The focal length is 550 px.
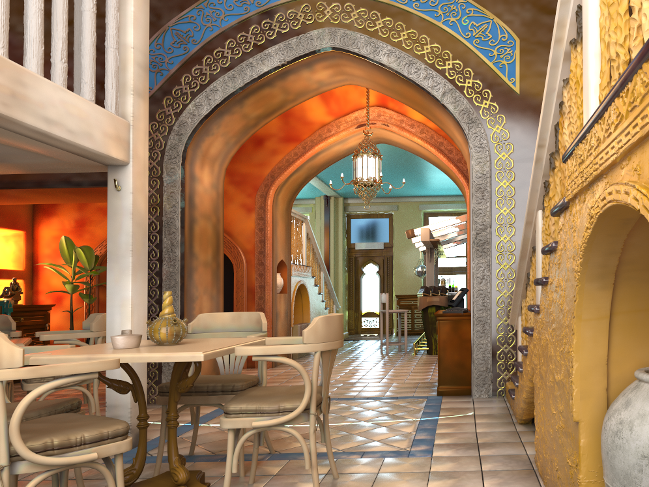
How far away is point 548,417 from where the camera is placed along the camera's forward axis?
3.20 metres

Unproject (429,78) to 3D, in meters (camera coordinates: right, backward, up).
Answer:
(1.26, -6.93, 2.04)

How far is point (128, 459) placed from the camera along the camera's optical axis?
4.91 m

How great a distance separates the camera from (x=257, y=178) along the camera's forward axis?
10.9 meters

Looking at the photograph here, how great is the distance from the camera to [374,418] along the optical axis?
5.71m

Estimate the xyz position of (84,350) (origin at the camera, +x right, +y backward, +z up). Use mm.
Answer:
(-1351, -3644, -636)

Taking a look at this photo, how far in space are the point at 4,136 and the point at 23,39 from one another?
437 centimetres

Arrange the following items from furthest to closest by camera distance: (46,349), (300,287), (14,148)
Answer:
1. (300,287)
2. (14,148)
3. (46,349)

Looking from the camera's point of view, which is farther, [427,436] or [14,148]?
[14,148]

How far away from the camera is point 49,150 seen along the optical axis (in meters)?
5.01

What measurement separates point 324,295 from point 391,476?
36.5ft

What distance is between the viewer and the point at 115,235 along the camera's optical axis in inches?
213

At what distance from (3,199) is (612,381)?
28.8 feet

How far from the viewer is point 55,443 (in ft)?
9.35

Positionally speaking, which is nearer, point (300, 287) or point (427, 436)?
point (427, 436)

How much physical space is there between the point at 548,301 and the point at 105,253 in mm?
9712

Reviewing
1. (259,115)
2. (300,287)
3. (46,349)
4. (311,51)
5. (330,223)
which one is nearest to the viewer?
(46,349)

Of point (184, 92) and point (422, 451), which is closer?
point (422, 451)

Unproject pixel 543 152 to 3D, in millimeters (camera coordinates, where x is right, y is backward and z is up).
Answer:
(1474, -3654, 642)

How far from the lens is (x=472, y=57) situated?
693 centimetres

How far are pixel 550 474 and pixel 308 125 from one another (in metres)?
8.56

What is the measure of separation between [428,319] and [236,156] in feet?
16.0

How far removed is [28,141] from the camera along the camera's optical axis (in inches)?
186
